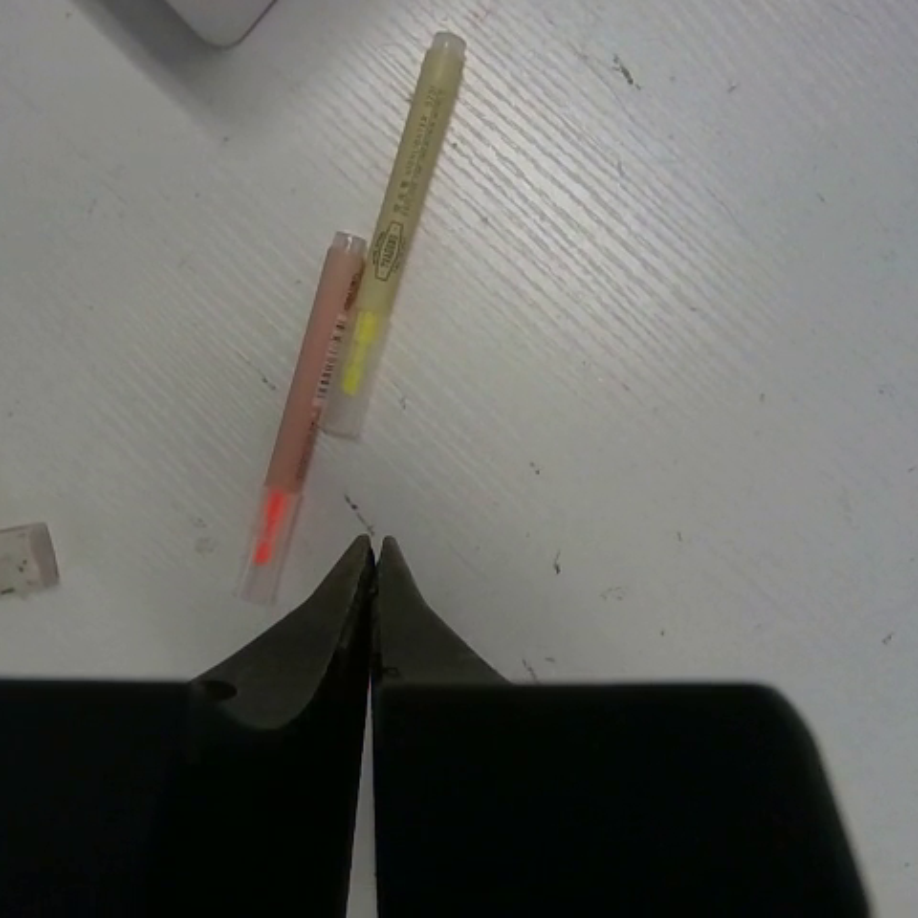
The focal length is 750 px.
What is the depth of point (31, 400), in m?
0.24
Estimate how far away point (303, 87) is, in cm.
22.3
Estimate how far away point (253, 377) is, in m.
0.24
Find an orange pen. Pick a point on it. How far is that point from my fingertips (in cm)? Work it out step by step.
Where the fingertips would meet: pixel (374, 554), depth ≈ 14.9 cm
Orange pen: pixel (343, 262), depth ≈ 22.4 cm
Ahead = object depth - fingertip depth = 22.4 - 14.9 = 7.5 cm
Right of the fingertips ≈ -1.2 cm
Down from the fingertips ≈ -7.8 cm
Straight-line distance = √(ahead² + right² + down²) = √(7.5² + (-1.2)² + (-7.8)²) = 10.9 cm
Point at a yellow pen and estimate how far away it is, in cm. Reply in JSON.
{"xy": [437, 87], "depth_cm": 21.5}
